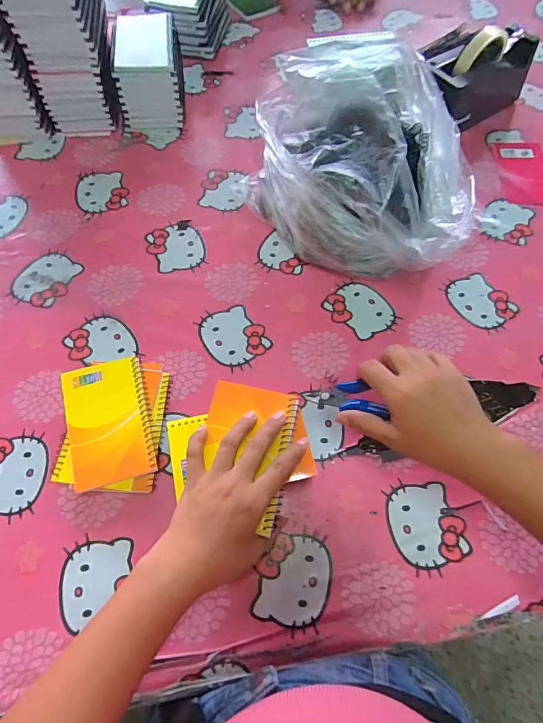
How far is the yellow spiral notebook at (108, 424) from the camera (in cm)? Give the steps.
Edges: (98, 364), (116, 482)
Real size ≈ 12.5 cm
Apparent size = √((116 - 98)² + (482 - 364)²) = 119 px
Focal length ≈ 420 px
Depth = focal length × real size / apparent size = 420 × 12.5 / 119 = 44.1 cm
